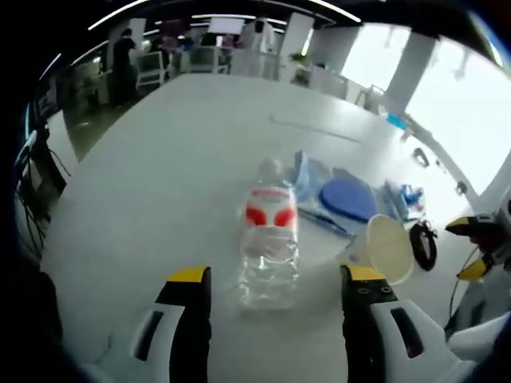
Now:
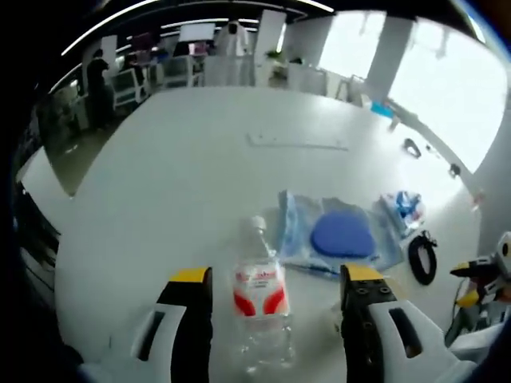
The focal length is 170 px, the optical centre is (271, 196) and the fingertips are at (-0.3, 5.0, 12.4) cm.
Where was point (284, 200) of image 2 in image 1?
[299, 157]
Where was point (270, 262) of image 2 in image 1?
[284, 187]
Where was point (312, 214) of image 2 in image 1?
[323, 176]
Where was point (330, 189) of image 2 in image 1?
[340, 165]
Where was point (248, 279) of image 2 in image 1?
[263, 194]
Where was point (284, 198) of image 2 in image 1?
[300, 156]
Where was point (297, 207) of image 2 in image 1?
[310, 168]
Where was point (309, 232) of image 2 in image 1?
[319, 188]
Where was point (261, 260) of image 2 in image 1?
[277, 184]
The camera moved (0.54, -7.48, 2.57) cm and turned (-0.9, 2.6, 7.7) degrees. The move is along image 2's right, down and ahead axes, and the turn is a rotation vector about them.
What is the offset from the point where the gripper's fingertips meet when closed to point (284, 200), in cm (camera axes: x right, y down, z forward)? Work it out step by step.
Match in image 1: (299, 157)
Lens distortion: small
Corrected for the turn = (299, 157) rotated by (0.9, -2.6, -7.7) degrees = (286, 152)
Shift in y = 152 − 200 = -48 px
Pixels from centre = 152 − 196 = -44 px
Depth = (focal length × move down − pixels from centre × move ahead) ÷ shift = (170 × (-7.48) − (-44) × 2.57) ÷ (-48) = (-1271.6 − (-113.08)) ÷ (-48) = -1158.52 ÷ (-48) = 24.1 cm
Right of the camera = (x − centre x) × depth ÷ focal length = (284 − 271) × 24.1 ÷ 170 = 1.8 cm
Down from the camera = (y − centre y) × depth ÷ focal length = (200 − 196) × 24.1 ÷ 170 = 0.6 cm
From the fingertips = (right, down, depth) − fingertips = (1.8, 0.6, 24.1) − (-0.3, 5.0, 12.4) = (2.1, -4.4, 11.7) cm
Between the fingers? no
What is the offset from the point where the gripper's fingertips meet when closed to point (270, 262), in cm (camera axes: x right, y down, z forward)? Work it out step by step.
Match in image 1: (284, 187)
Lens distortion: small
Corrected for the turn = (284, 187) rotated by (0.9, -2.6, -7.7) degrees = (275, 183)
Shift in y = 183 − 262 = -79 px
Pixels from centre = 183 − 196 = -13 px
Depth = (focal length × move down − pixels from centre × move ahead) ÷ shift = (170 × (-7.48) − (-13) × 2.57) ÷ (-79) = (-1271.6 − (-33.41)) ÷ (-79) = -1238.19 ÷ (-79) = 15.7 cm
Right of the camera ≈ -0.2 cm
Down from the camera ≈ 6.4 cm
From the fingertips = (right, down, depth) − fingertips = (-0.2, 6.4, 15.7) − (-0.3, 5.0, 12.4) = (0.1, 1.4, 3.3) cm
Between the fingers? no
